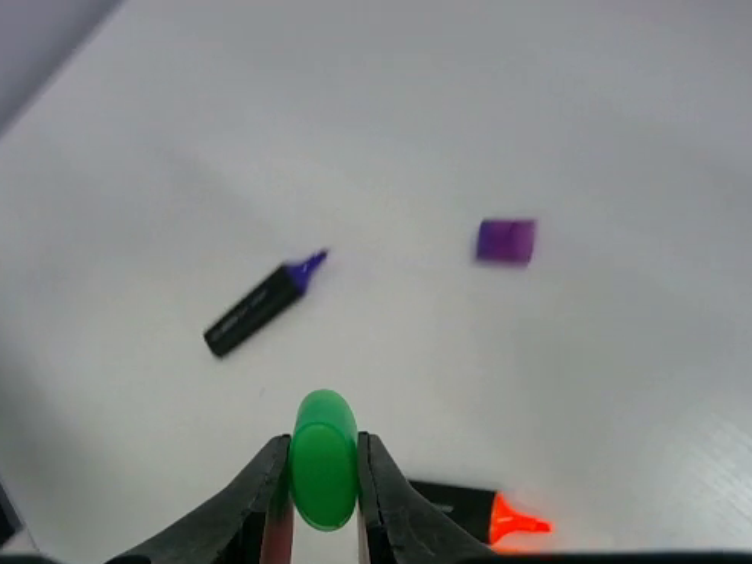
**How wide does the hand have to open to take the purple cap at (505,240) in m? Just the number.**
0.032

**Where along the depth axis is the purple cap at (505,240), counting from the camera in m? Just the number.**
0.339

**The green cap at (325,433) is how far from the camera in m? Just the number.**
0.131

